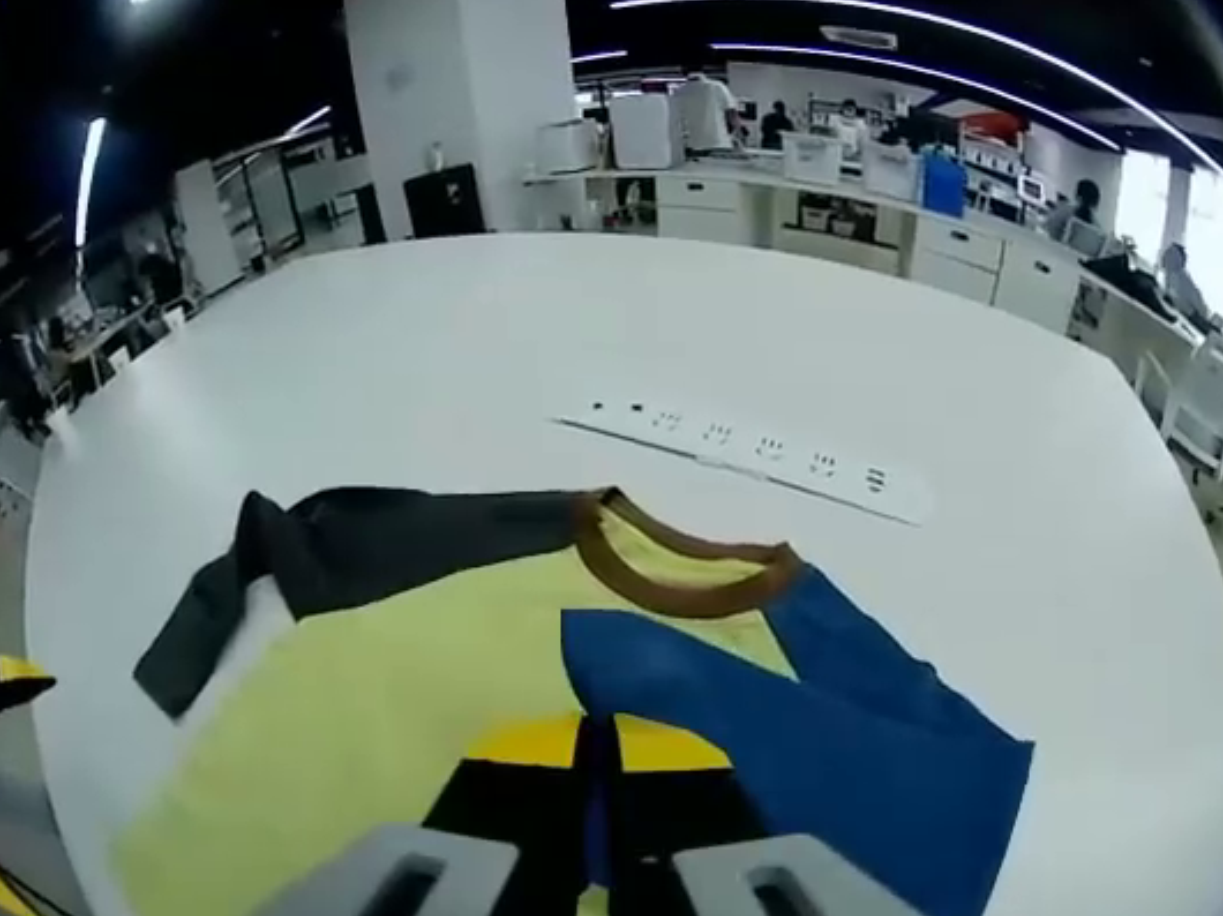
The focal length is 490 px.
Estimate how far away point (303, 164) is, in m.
4.180
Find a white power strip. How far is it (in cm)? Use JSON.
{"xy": [799, 462], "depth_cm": 32.4}
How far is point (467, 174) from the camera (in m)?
2.122
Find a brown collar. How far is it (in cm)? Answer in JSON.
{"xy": [741, 596], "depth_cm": 24.5}
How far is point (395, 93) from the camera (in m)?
2.068
